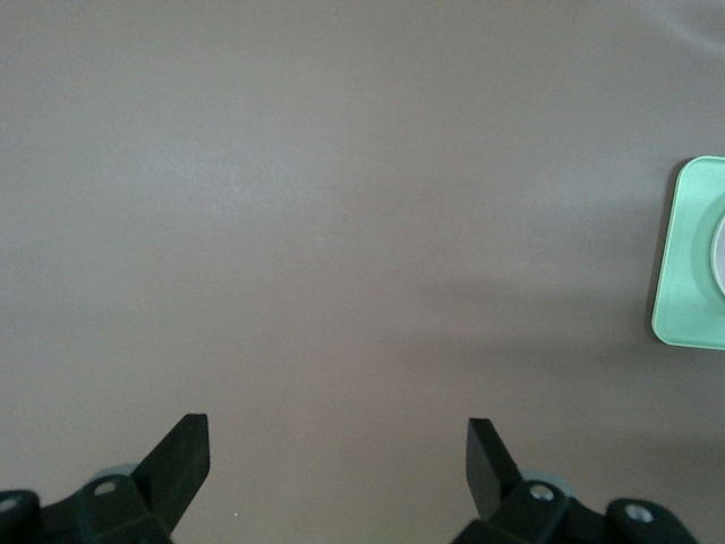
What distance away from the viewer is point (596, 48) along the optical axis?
1.925 feet

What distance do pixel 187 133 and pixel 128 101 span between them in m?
0.09

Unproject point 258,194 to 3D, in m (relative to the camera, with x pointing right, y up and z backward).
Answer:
(-0.148, 0.114, -0.605)

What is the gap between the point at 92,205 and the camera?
605mm

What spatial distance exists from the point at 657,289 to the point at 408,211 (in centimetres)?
37.4

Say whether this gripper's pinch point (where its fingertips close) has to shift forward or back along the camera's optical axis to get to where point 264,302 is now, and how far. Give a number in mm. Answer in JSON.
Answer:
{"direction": "forward", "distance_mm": 458}

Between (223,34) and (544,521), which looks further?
(223,34)

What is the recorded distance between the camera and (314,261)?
616 mm

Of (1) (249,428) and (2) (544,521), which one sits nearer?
(2) (544,521)

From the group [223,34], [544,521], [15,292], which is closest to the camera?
[544,521]

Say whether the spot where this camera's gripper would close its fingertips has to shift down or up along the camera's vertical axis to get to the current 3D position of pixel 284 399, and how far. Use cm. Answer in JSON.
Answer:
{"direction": "down", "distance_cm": 11.6}

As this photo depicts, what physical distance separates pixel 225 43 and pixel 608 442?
787 mm

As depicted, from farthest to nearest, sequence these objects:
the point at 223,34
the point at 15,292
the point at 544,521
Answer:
the point at 15,292
the point at 223,34
the point at 544,521

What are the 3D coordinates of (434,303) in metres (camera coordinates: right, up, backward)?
(0.097, -0.037, -0.624)

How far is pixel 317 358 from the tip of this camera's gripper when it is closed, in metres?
0.47

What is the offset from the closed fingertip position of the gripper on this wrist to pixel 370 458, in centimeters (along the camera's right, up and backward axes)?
(1.8, -20.7, -48.6)

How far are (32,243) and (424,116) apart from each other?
1.882ft

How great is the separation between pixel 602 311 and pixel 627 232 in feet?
0.38

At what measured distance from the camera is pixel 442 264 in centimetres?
61.8

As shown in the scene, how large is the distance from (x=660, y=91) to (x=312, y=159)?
485 millimetres

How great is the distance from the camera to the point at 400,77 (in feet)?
1.93

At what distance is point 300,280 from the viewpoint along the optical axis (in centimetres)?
61.9

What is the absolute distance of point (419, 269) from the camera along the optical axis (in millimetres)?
618

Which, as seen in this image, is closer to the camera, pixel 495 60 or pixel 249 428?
pixel 495 60

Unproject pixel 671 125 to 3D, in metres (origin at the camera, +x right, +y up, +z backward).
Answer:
(0.420, 0.209, -0.599)

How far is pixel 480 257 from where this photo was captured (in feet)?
2.03

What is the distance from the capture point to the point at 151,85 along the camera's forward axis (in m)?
0.59
